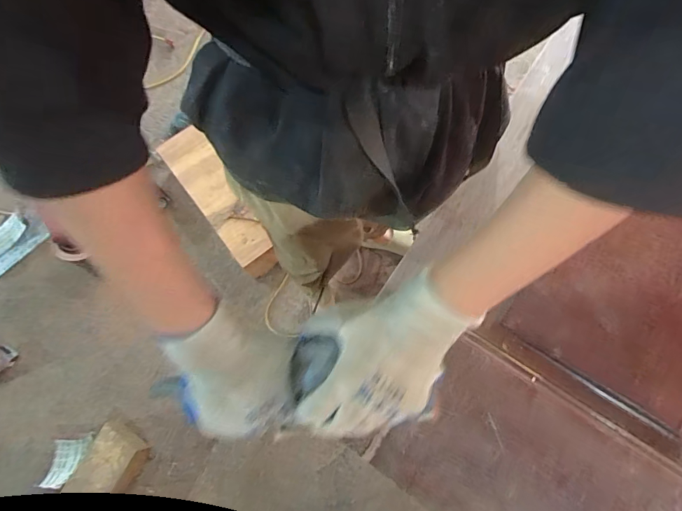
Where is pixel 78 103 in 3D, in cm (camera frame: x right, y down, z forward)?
(-14.4, -8.3, 21.9)

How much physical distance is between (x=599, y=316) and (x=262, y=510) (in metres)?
1.049

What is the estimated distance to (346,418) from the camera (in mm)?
303

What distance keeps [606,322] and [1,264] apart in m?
1.702

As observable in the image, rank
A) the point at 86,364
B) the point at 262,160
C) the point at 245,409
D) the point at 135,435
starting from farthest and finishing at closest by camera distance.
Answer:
the point at 86,364, the point at 135,435, the point at 262,160, the point at 245,409

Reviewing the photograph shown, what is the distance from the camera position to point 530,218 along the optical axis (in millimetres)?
239

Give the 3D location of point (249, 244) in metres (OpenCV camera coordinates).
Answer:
(-0.272, -0.032, 1.190)

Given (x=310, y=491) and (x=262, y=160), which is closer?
(x=262, y=160)

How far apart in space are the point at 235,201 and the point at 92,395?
729 millimetres

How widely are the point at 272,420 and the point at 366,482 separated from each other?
947 millimetres

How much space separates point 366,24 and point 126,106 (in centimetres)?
16.0

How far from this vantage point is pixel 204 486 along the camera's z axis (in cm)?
113.3

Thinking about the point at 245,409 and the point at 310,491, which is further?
the point at 310,491

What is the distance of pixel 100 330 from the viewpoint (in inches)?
51.12

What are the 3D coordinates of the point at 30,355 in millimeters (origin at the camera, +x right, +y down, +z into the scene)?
(-989, 320, 1273)

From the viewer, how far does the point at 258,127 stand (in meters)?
0.382

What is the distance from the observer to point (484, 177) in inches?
20.83

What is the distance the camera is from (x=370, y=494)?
1114 mm

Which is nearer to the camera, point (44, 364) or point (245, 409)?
point (245, 409)

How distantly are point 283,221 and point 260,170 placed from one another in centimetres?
13.6

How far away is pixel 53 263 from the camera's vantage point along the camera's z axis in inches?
52.55

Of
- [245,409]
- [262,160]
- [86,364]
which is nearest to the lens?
[245,409]

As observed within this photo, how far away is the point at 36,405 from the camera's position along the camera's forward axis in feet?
4.054
